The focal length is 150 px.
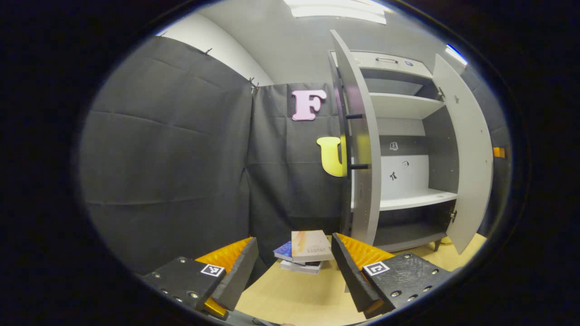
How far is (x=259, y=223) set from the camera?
0.970 metres

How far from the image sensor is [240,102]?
1.030 m

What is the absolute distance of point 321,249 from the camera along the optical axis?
543 mm

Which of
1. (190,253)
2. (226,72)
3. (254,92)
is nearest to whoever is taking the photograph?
(190,253)

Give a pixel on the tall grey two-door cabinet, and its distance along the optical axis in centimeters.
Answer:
(408, 149), 60.6 centimeters

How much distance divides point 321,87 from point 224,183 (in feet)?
3.604

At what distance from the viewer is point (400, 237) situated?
41.7 cm

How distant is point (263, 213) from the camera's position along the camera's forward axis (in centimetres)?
97.4

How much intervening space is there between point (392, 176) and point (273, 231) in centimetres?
88.1

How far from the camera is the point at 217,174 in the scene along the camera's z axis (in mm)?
781

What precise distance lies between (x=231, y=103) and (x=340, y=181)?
39.05 inches

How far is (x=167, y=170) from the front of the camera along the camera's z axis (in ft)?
1.614

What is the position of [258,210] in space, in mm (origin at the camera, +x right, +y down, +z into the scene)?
(-226, 378, 980)

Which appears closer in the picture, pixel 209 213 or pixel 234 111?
pixel 209 213

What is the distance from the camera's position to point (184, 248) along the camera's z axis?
46.8 centimetres

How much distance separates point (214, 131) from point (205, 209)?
1.725ft

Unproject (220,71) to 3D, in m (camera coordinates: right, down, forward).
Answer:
(-0.535, -0.808, 0.796)
